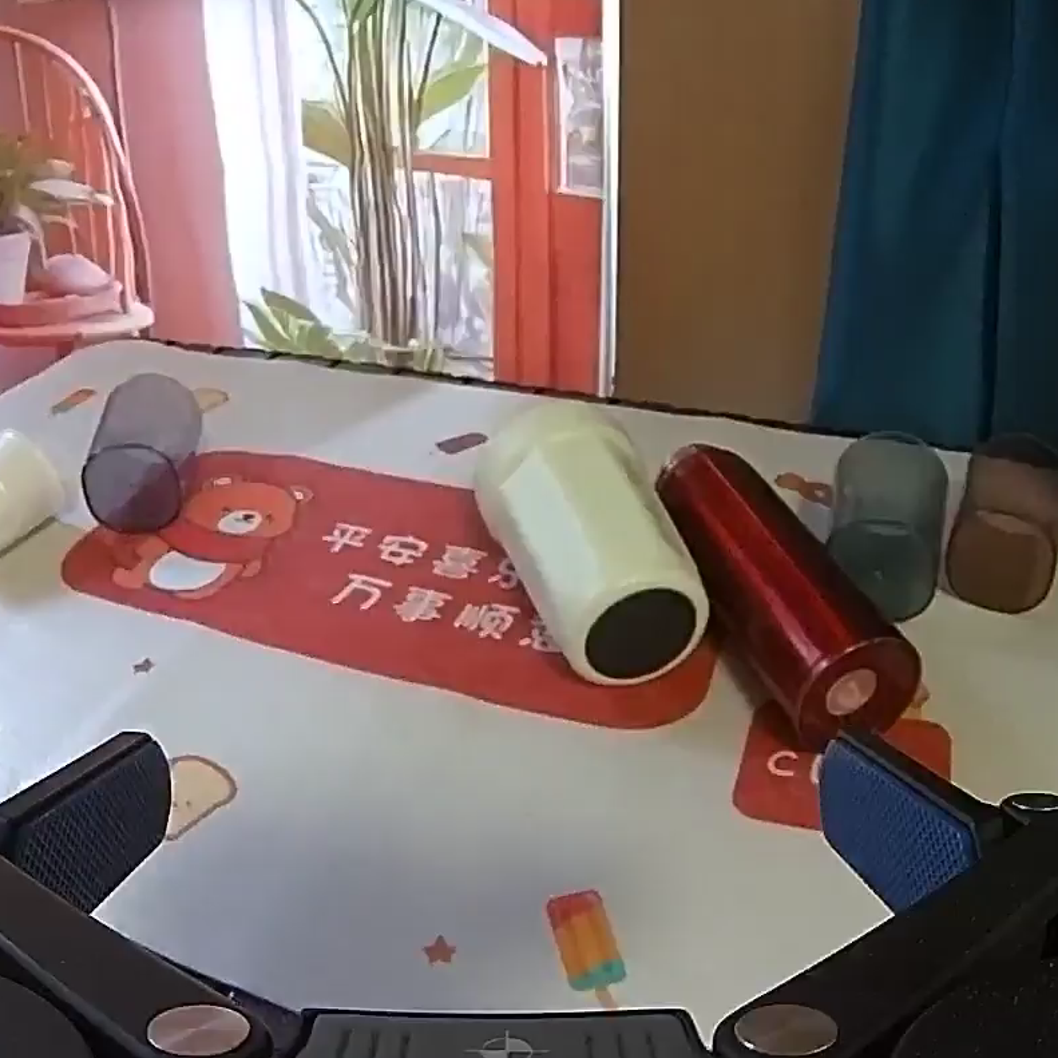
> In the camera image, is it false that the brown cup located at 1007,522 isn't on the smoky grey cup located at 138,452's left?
No.
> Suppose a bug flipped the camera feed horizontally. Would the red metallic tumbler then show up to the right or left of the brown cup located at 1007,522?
Right.
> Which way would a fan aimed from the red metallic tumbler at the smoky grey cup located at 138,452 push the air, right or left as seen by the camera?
Left.
